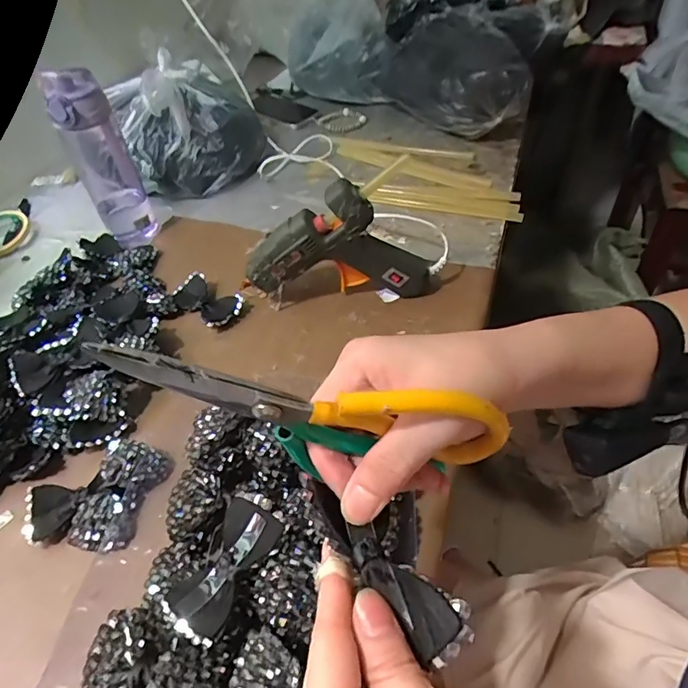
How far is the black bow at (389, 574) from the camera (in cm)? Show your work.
Edge pixels: (311, 479), (444, 665)
True span ≈ 9.8 cm
Span in the image = √((444 − 311)² + (665 − 479)²) = 229 px
Focal length ≈ 490 px
Depth = focal length × true span / span in the image = 490 × 9.8 / 229 = 21.0 cm
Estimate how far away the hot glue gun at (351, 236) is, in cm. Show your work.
Edge pixels: (246, 266), (429, 265)
True span ≈ 19.8 cm
Span in the image = √((429 − 246)² + (266 − 265)²) = 183 px
Depth = focal length × true span / span in the image = 490 × 19.8 / 183 = 53.0 cm
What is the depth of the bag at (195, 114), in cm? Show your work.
Edge pixels: (158, 48), (218, 191)
True span ≈ 24.7 cm
Span in the image = √((218 − 158)² + (191 − 48)²) = 155 px
Depth = focal length × true span / span in the image = 490 × 24.7 / 155 = 78.1 cm
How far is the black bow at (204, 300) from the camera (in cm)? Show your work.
Edge pixels: (178, 286), (238, 319)
True span ≈ 8.2 cm
Span in the image = √((238 − 178)² + (319 − 286)²) = 68 px
Depth = focal length × true span / span in the image = 490 × 8.2 / 68 = 59.1 cm
